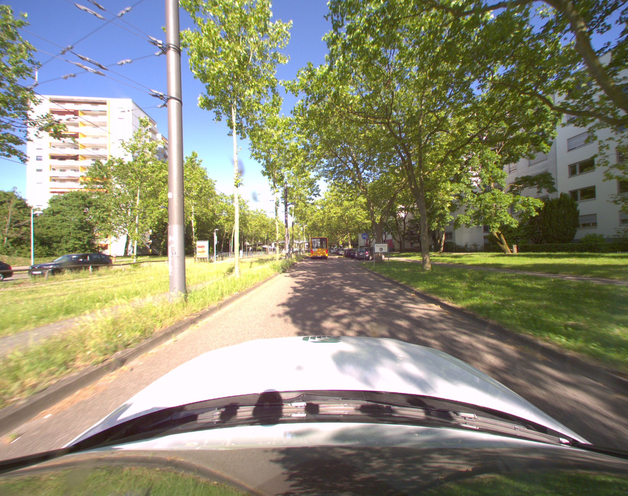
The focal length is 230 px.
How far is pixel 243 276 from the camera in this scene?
9.24 metres

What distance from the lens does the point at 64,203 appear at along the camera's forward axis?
37.9 metres

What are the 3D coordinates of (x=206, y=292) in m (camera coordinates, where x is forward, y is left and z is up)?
(6.44, 3.06, -1.24)

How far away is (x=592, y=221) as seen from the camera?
76.7ft

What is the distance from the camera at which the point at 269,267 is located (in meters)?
13.8

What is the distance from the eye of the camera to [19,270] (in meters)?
11.5

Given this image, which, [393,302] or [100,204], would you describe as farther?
[100,204]

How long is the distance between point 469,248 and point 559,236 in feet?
39.7

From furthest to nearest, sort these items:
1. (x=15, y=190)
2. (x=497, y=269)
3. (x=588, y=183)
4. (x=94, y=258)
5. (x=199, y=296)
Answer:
1. (x=15, y=190)
2. (x=588, y=183)
3. (x=94, y=258)
4. (x=497, y=269)
5. (x=199, y=296)

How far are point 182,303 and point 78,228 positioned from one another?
4706 cm

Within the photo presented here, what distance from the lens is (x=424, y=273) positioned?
10.9 metres

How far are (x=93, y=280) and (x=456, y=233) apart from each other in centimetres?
4164

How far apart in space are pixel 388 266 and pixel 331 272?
12.1ft

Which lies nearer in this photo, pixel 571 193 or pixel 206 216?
pixel 571 193

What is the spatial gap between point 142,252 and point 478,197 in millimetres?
75375

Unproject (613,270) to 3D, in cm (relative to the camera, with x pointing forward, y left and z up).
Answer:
(974, -1222, -97)

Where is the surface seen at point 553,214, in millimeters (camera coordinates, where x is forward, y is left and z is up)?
(22857, -22815, 3074)

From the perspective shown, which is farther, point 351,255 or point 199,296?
point 351,255

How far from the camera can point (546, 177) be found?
23.3 metres

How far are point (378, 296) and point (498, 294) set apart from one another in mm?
3177

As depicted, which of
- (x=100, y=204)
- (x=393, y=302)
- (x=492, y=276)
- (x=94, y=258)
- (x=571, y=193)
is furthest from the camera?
(x=100, y=204)

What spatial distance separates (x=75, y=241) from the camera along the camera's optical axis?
35808mm

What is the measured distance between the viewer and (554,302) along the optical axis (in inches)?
215
